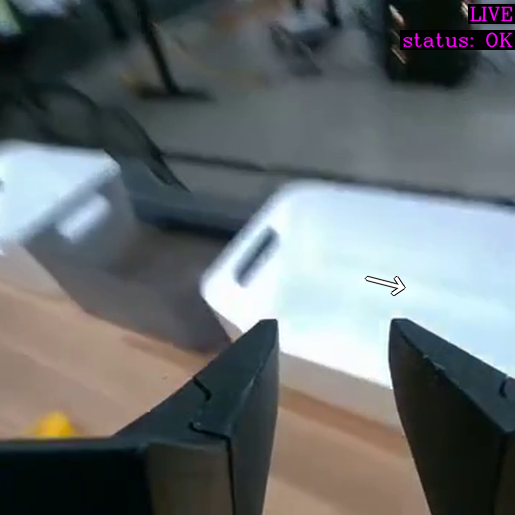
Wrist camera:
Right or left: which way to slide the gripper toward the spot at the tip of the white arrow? right
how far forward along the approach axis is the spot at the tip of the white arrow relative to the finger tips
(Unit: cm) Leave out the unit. 24.5
